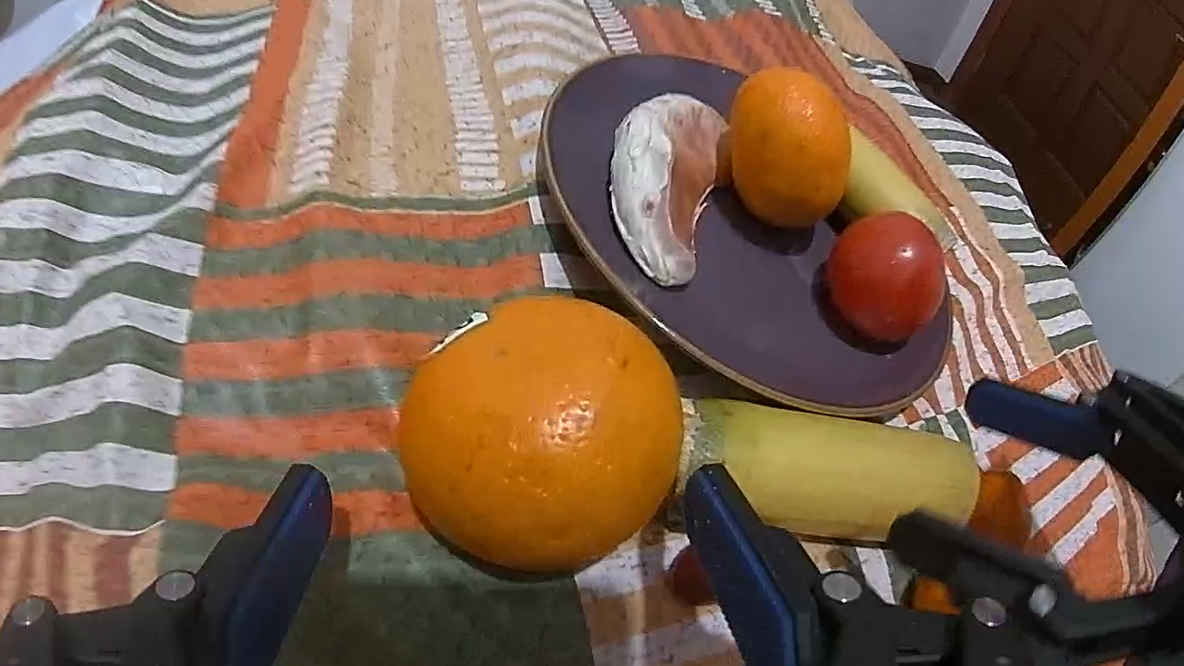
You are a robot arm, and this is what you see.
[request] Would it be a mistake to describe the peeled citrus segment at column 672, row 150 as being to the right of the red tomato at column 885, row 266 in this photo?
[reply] yes
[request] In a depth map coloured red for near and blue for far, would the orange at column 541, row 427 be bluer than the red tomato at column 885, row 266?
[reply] no
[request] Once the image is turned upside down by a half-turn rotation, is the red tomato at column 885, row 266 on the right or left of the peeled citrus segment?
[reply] left
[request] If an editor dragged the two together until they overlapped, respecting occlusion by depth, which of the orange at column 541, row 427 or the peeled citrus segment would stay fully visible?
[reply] the orange
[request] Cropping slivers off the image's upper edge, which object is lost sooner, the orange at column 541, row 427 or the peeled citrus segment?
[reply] the peeled citrus segment
